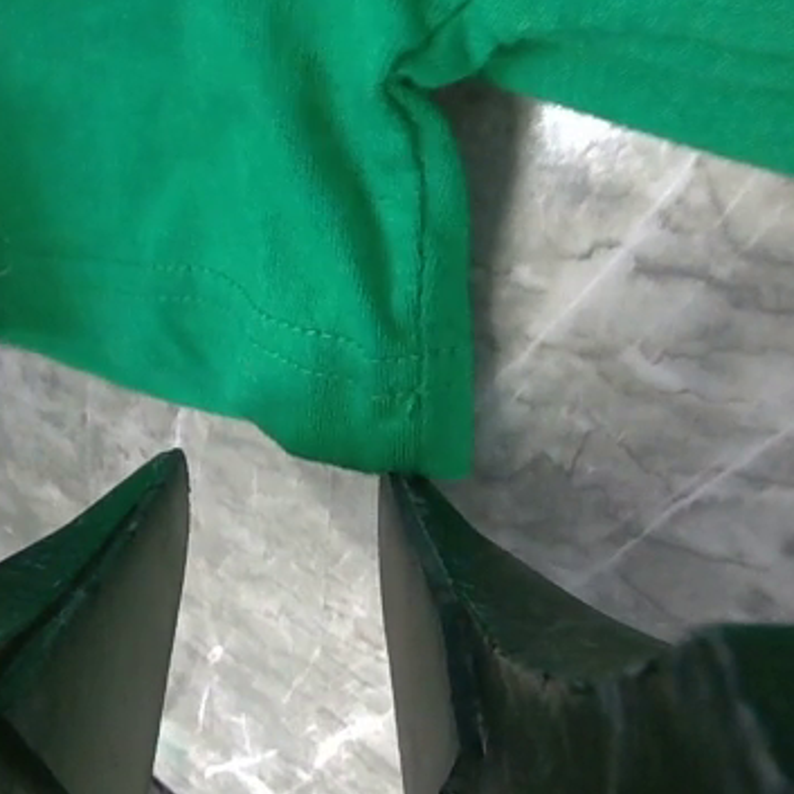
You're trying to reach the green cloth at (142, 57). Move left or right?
Left
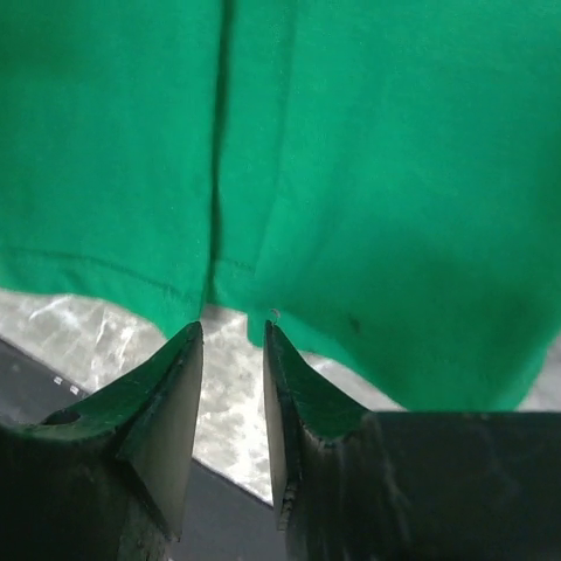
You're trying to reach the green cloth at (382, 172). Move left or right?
Right
